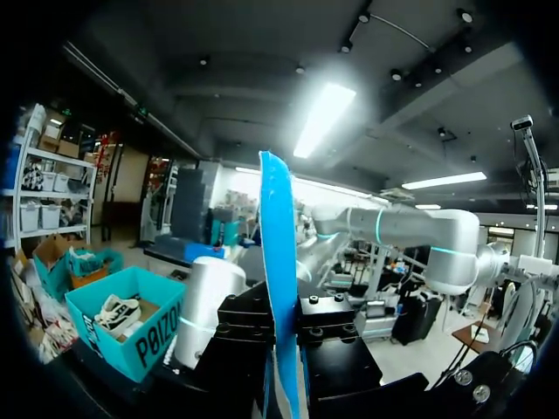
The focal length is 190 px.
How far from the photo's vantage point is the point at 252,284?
1215mm

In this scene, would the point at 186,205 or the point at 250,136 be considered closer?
the point at 186,205

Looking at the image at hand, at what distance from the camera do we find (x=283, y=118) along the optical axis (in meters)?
2.775

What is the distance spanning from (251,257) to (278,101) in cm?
209.3

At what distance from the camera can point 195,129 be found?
133.53 inches

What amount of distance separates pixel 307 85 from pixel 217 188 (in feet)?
10.856

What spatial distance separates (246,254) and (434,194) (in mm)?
5064

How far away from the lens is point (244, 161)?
172.38 inches

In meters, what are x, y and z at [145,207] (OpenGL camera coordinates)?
(-2.961, 0.159, -3.108)

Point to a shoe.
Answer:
(116, 311)

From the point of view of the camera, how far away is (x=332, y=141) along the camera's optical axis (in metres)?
3.082

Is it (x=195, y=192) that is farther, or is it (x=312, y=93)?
(x=312, y=93)

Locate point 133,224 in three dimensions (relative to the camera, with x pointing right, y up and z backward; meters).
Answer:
(-3.197, -0.211, -2.922)

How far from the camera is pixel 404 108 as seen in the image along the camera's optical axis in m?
1.419

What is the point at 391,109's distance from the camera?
1.649 m

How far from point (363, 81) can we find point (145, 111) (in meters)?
3.585

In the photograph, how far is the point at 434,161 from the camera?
252.0cm

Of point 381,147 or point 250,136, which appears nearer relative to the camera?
point 381,147
